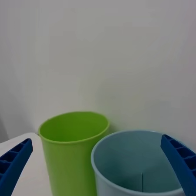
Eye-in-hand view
Tell me the depth offset from the spot at (159, 52) to the spot at (95, 7). Roughly 78 mm.
Is the spot at (67, 123) farther from the camera than the spot at (69, 172)? True or false? True.
What is the depth value of the spot at (192, 94)? Roughly 293 mm.
What is the direct line distance between the spot at (69, 172) and the spot at (192, 94)? Roughly 276 mm.
